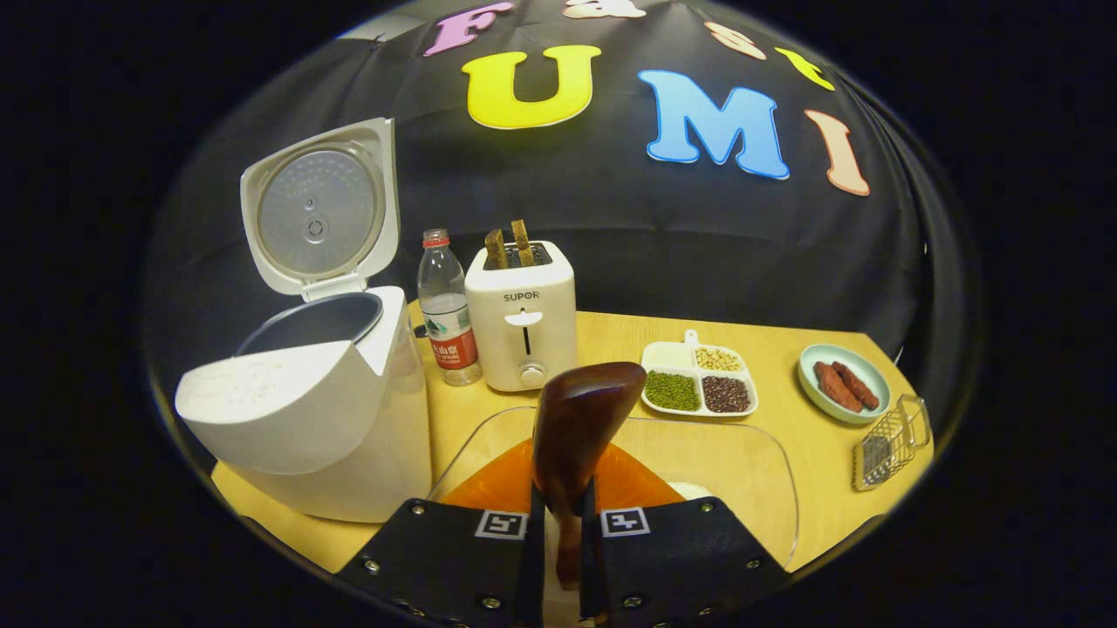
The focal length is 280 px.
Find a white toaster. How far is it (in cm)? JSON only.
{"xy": [517, 295], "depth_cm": 27.1}
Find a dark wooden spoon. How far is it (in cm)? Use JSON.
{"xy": [587, 399], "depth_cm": 7.0}
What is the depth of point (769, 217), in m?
0.441
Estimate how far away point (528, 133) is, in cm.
44.8
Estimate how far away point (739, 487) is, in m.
0.180
